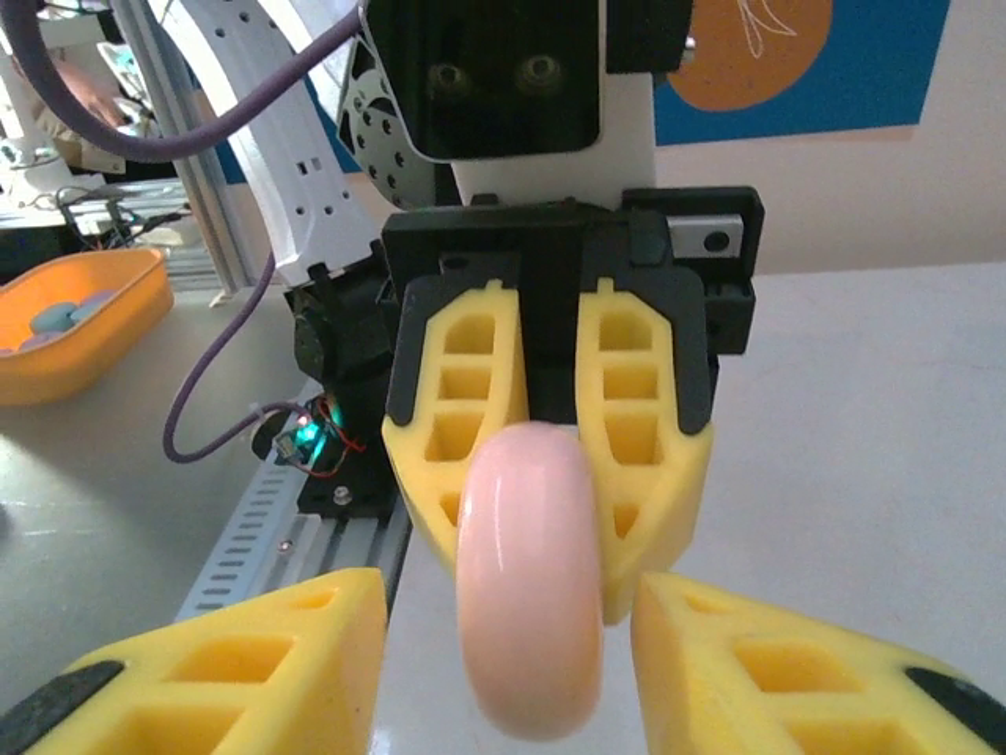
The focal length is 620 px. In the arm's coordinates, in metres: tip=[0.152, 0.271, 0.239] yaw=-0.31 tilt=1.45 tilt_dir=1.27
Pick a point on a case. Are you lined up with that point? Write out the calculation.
Case: pixel (528, 598)
Spot straight below the gripper: (508, 598)
Error right in the image ≈ 0.004 m
Error up in the image ≈ -0.011 m
Image right, in the arm's axes = (cos(yaw), sin(yaw)) = (cos(-0.31), sin(-0.31)) = (0.952, -0.305)
Image up, in the arm's axes = (-sin(yaw), cos(yaw)) = (0.305, 0.952)
Move = error right × image right + error up × image up = 0.004 × (0.952, -0.305) + (-0.011) × (0.305, 0.952) = (0.000, -0.012) m
New position = tip + move = (0.152, 0.271) + (0.000, -0.012) = (0.152, 0.259) m
Length of the move = √(0.000² + (-0.012)²) = 0.012 m
Lined up (within 0.02 m)? 0.012 < 0.02, so yes
